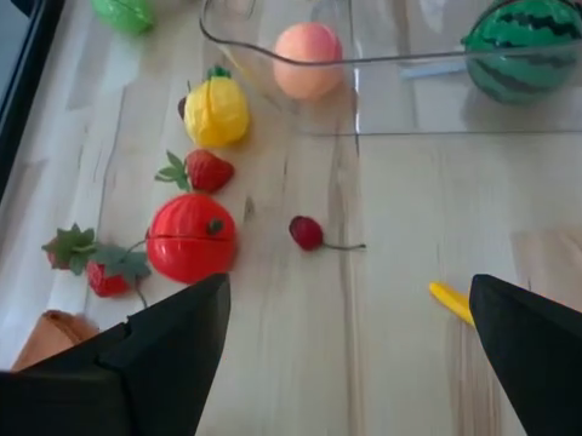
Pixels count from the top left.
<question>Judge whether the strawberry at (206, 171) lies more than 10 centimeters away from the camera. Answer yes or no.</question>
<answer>yes</answer>
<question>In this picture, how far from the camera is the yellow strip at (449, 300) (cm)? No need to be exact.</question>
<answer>22</answer>
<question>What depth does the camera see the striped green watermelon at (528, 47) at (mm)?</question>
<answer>202</answer>
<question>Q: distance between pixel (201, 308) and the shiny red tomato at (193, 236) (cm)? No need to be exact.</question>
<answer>17</answer>
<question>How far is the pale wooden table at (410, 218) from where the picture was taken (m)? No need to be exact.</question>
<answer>0.25</answer>
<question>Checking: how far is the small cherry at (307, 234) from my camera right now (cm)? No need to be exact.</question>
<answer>25</answer>
